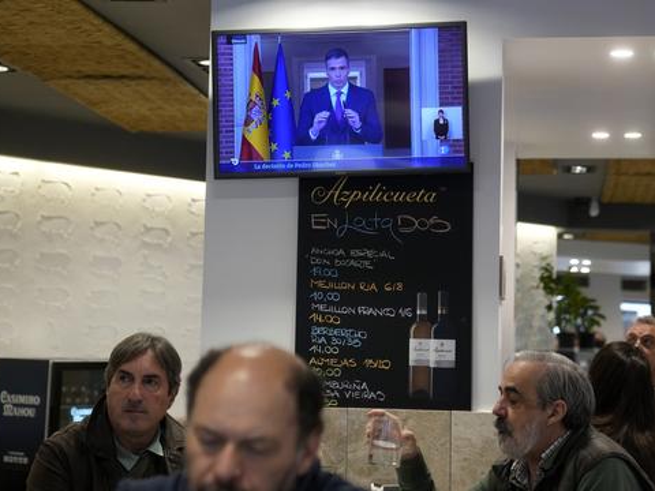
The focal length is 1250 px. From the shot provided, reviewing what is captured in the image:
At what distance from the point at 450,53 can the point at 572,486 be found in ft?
7.52

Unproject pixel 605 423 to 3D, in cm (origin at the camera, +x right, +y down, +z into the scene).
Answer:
(90, 58, 408)

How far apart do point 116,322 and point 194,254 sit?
2.76 feet

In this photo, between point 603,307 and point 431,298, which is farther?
point 603,307

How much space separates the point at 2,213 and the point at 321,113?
4.59 metres

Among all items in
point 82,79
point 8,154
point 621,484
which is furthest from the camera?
point 8,154

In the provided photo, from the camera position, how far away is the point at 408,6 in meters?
5.27

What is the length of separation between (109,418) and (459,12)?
267 centimetres

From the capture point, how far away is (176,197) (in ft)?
32.4

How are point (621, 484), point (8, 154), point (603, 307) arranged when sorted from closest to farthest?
1. point (621, 484)
2. point (8, 154)
3. point (603, 307)

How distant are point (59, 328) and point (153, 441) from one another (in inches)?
245

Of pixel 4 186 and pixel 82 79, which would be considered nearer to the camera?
pixel 82 79

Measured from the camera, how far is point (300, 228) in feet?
17.2

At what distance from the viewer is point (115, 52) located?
6642mm

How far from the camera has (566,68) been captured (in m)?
5.90

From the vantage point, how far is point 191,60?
7338 mm

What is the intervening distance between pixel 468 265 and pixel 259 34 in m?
1.29

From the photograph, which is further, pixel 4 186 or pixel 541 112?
pixel 4 186

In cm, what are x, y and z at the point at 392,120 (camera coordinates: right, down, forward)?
(26, -51, 511)

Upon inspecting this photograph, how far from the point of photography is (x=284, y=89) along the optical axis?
519cm

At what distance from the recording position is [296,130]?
517 centimetres

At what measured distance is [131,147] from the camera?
963 centimetres

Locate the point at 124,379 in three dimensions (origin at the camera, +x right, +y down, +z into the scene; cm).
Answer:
(-53, 35, 329)
